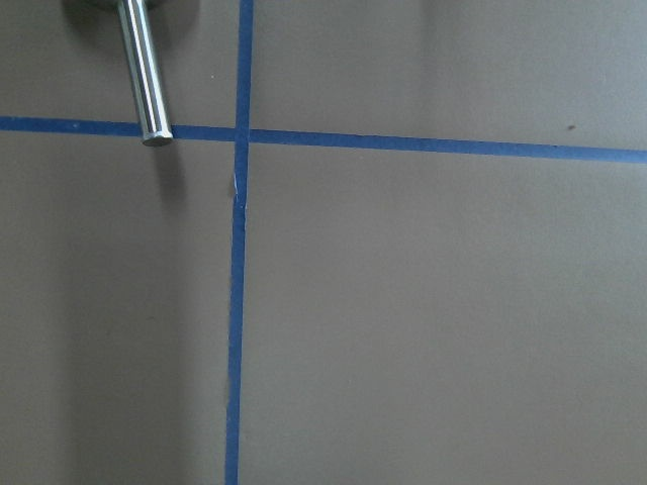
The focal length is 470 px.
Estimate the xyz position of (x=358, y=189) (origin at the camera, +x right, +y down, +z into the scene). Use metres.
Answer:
(0.026, -0.039, 0.357)

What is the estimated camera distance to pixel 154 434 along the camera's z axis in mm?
350

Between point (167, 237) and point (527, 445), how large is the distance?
1.081ft

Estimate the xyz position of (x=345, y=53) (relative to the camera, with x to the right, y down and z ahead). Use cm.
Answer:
(1.5, -14.1, 35.1)

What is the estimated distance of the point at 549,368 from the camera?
379 millimetres

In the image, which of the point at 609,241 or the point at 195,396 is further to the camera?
the point at 609,241

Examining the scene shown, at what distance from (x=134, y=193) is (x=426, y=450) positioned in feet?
0.980

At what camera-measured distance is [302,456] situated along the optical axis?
362 millimetres

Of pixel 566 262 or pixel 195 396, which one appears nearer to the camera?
pixel 195 396

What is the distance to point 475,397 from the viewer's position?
37.4cm

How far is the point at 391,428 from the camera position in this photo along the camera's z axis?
14.48 inches

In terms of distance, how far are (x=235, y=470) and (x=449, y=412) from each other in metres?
0.173

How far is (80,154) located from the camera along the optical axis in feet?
1.102

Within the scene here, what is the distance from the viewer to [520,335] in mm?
375

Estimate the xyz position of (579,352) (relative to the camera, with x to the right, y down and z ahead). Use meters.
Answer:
(0.208, 0.091, 0.381)

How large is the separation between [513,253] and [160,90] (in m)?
0.284

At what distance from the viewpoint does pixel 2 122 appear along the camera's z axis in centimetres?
33.0

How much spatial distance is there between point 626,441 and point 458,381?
0.157m

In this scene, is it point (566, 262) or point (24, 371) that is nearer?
point (24, 371)

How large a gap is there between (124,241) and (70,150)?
0.076 m

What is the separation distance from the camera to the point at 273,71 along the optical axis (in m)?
0.347
